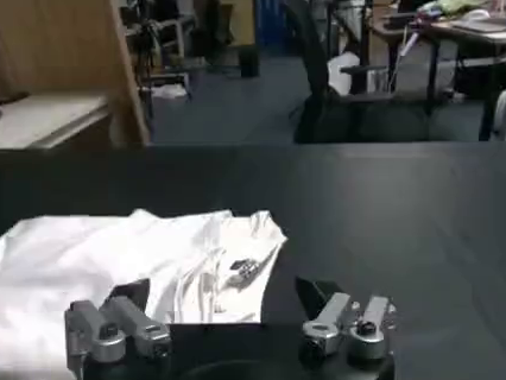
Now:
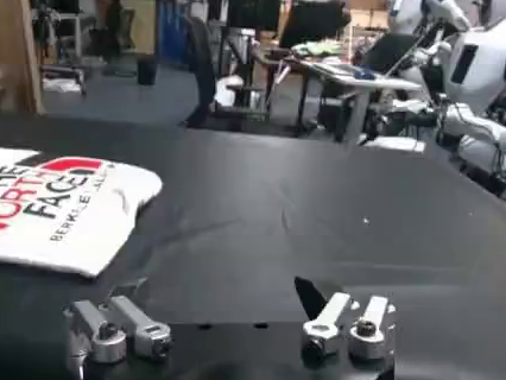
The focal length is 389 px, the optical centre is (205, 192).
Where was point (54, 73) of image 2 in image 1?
[160, 80]
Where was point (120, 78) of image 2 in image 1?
[223, 75]
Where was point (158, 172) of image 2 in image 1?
[278, 222]
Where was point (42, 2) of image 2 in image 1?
[143, 16]
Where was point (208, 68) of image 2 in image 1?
[316, 50]
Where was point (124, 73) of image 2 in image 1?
[226, 68]
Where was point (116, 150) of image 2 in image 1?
[224, 189]
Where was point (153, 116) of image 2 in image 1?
[261, 110]
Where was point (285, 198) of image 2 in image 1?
[475, 257]
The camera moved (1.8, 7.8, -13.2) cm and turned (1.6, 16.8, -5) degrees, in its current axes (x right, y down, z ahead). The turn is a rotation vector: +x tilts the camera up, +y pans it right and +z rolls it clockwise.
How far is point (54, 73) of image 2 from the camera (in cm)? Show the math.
In image 1: (160, 80)
Lens distortion: small
Without the rotation = (160, 80) rotated by (-1.6, -16.8, 5) degrees = (48, 75)
Shift in x = 48 - 54 = -6 px, too small to triangulate
Estimated depth ≈ 501.8 cm
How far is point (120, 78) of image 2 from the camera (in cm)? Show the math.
In image 1: (223, 75)
Lens distortion: small
Without the rotation = (223, 75) rotated by (-1.6, -16.8, 5) degrees = (117, 81)
Shift in x = 117 - 120 = -3 px, too small to triangulate
Estimated depth ≈ 576.9 cm
